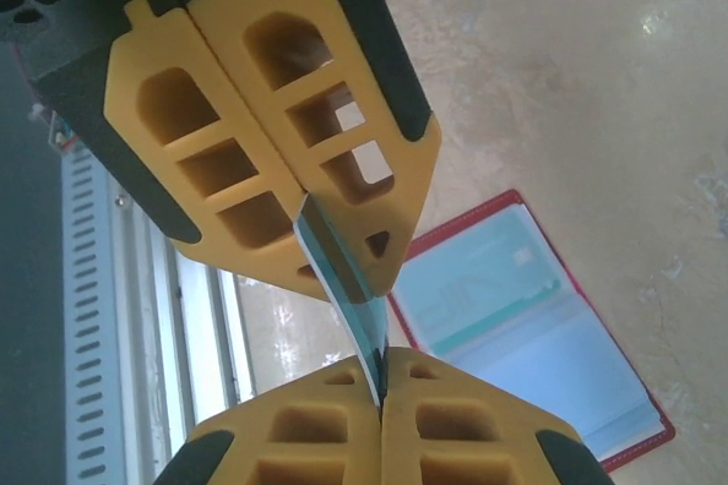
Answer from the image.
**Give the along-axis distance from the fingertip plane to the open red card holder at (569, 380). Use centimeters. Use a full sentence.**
The along-axis distance from the fingertips to the open red card holder at (569, 380) works out to 12.2 centimeters.

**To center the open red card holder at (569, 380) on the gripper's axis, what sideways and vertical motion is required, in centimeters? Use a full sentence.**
The in-plane displacement from the gripper axis to the open red card holder at (569, 380) amounts to 10.0 centimeters right and 13.2 centimeters down.

